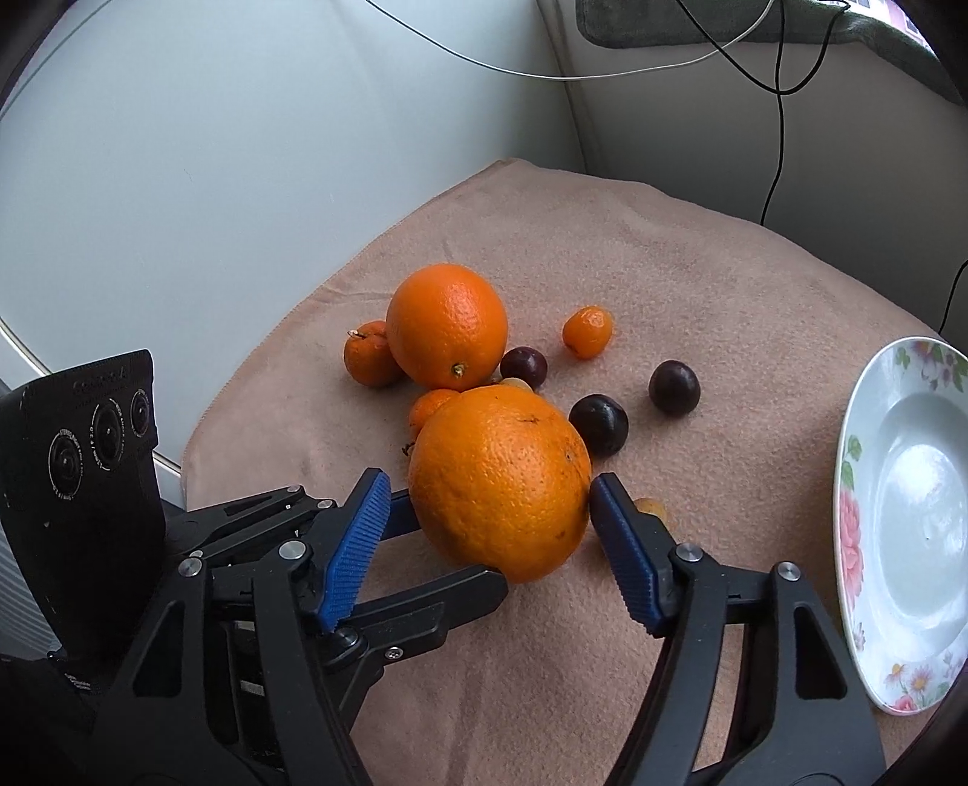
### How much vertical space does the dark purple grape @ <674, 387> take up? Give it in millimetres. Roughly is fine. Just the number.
18

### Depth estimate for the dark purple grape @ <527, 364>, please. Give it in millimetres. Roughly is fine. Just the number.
182

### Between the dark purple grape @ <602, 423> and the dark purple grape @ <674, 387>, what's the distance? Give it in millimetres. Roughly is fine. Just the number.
37

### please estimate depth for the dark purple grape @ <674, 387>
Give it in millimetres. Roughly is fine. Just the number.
148

